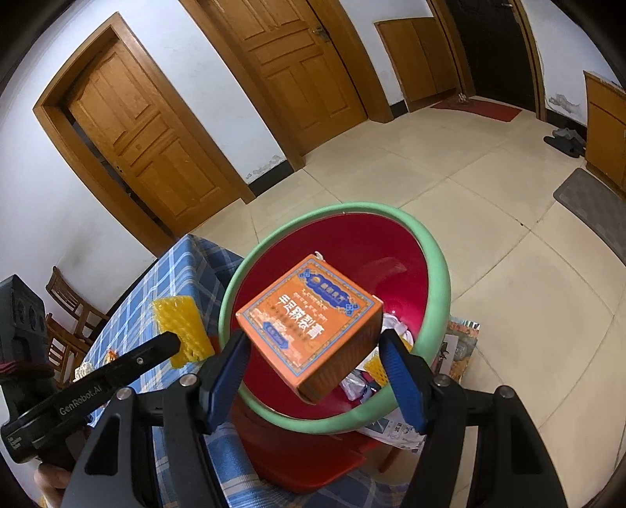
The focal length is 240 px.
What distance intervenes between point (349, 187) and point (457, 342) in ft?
3.65

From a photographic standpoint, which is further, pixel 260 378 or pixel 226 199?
pixel 226 199

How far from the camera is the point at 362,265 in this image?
13.66 inches

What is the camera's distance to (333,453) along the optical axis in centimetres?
25.1

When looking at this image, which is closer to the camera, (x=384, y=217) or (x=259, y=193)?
(x=384, y=217)

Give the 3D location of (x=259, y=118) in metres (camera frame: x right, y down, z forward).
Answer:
(-0.376, -1.056, 1.377)

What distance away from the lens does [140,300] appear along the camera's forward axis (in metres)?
0.37

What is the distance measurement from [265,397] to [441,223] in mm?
900

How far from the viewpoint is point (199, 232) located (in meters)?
1.87

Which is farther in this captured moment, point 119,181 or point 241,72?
point 119,181

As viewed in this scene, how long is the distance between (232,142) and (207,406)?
173.5cm

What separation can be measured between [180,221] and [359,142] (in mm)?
1670

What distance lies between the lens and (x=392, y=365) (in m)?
0.10

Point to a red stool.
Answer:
(297, 457)

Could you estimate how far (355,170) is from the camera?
137.1 centimetres

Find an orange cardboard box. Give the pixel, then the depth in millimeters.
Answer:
(313, 324), 95 millimeters

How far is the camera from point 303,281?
0.11 metres

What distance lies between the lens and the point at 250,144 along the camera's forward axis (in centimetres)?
147.9

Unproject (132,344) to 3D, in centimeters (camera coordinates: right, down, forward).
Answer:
(-28.9, 11.7, 28.8)
